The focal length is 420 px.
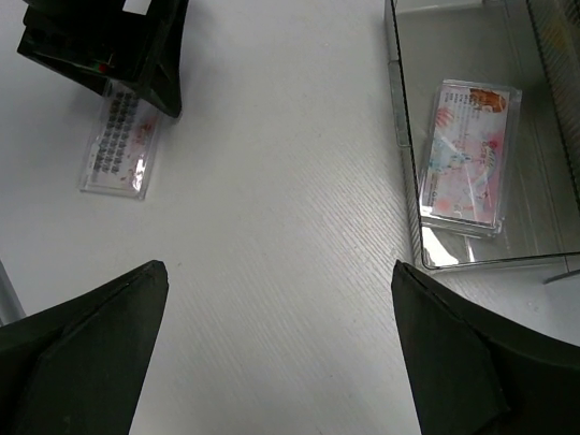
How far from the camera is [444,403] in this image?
9.9 cm

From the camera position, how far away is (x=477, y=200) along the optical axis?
30.0 centimetres

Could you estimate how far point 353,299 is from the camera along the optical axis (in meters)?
0.317

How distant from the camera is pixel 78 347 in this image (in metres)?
0.091

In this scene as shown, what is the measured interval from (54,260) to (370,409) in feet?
0.950

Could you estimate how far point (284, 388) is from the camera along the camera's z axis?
12.08 inches

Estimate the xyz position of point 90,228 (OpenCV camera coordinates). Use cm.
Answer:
(-17.4, 0.9, 36.9)

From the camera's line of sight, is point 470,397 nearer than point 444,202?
Yes

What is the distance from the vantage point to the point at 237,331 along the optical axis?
12.75 inches

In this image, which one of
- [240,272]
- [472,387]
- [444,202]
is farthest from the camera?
[240,272]

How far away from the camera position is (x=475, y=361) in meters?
0.083

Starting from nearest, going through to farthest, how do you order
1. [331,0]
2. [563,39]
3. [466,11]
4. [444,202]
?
[563,39]
[444,202]
[466,11]
[331,0]

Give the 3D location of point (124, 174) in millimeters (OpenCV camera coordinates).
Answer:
(-148, -38, 378)

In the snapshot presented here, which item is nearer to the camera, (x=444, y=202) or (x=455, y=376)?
(x=455, y=376)

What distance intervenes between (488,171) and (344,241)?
0.118 metres

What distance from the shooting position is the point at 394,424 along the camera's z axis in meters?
0.288

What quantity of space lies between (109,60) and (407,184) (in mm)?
236

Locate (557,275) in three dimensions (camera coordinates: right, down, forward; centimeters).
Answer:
(18.3, 4.0, 28.1)

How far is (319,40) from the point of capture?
1.265 feet

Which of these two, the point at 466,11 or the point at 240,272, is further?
the point at 466,11

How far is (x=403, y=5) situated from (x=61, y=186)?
1.145ft

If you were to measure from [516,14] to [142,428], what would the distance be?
0.457 m
